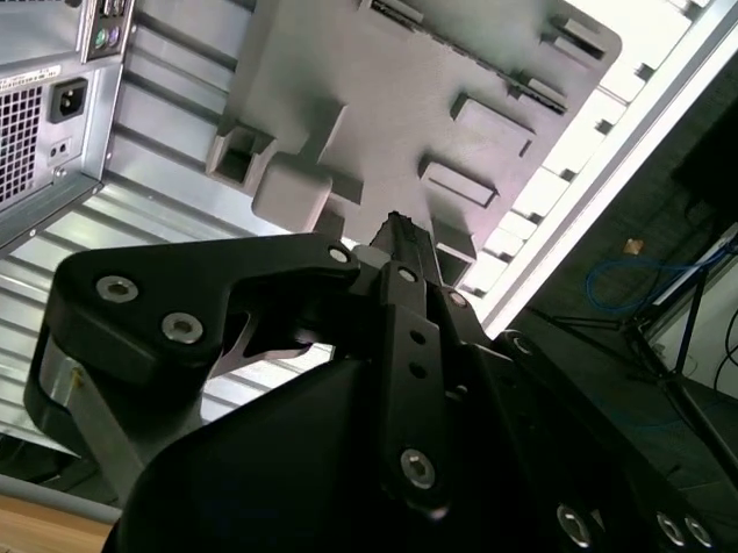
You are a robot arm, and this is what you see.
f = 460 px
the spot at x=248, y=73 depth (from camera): 304 mm.
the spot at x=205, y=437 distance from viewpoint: 64 mm.
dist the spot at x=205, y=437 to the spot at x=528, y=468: 50 mm.
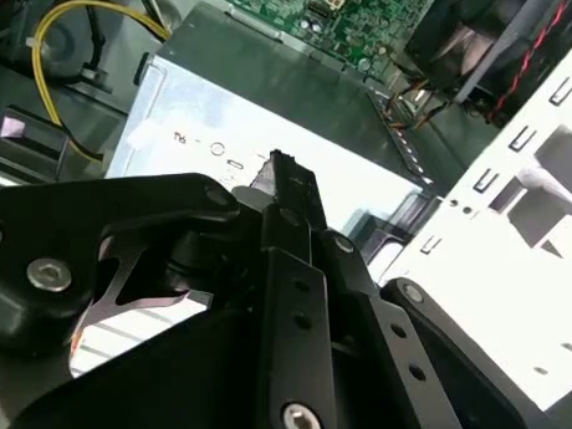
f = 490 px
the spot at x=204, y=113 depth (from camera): 210 mm.
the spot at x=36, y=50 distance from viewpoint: 265 mm.
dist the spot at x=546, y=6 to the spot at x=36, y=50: 248 mm.
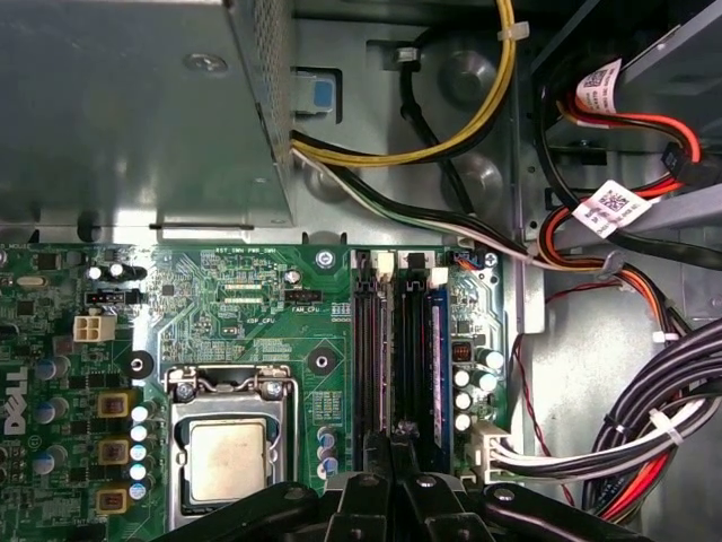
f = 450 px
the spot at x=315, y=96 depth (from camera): 207 mm.
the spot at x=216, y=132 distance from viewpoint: 89 mm.
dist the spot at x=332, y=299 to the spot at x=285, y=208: 48 mm.
